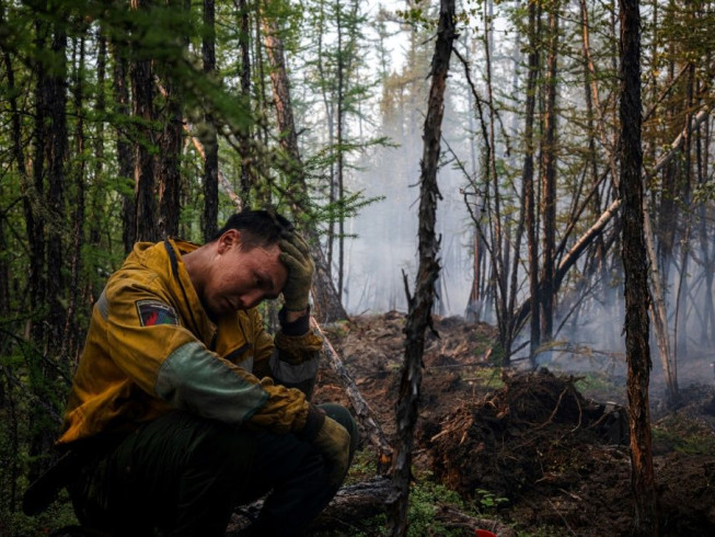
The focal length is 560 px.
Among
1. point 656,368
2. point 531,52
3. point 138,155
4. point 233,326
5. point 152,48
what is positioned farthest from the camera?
point 656,368

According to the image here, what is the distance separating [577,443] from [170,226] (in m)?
3.66

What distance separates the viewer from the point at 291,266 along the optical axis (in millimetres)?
2901

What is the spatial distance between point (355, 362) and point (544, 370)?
3.44 metres

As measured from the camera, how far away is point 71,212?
5.53 metres

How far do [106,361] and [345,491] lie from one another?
5.31ft

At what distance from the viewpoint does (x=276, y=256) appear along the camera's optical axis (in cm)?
279

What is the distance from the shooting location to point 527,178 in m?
9.05

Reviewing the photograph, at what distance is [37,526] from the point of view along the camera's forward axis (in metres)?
3.12

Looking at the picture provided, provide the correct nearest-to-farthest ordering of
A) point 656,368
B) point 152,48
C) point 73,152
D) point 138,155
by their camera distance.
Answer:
point 152,48 < point 138,155 < point 73,152 < point 656,368

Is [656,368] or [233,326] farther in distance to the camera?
[656,368]

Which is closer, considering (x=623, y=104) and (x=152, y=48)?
(x=152, y=48)

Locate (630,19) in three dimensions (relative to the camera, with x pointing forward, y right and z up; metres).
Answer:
(3.31, 1.60, 1.46)

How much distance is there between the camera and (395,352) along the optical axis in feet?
33.5

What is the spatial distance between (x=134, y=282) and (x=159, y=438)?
2.22 feet

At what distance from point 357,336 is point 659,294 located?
15.8ft

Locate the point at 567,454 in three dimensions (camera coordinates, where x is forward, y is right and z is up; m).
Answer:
(4.51, 1.68, -1.49)

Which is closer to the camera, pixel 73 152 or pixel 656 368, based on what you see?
pixel 73 152

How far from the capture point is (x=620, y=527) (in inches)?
140

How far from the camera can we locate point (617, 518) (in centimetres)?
368

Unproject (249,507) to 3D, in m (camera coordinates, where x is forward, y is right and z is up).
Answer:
(2.98, -0.58, -1.28)

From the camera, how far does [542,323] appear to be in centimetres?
970

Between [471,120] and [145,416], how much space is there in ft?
144
